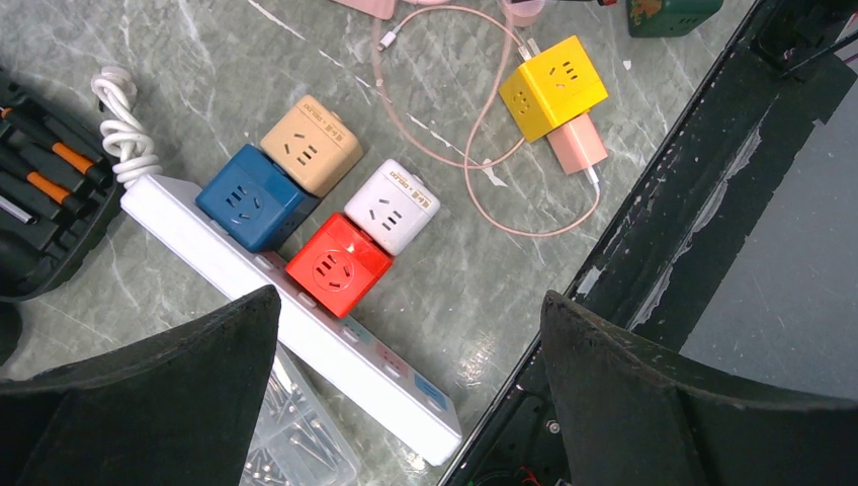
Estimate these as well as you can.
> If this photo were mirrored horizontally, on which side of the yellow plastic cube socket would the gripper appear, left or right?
Right
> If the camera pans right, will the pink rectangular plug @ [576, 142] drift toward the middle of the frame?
Yes
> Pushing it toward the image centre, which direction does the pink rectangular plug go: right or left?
Left
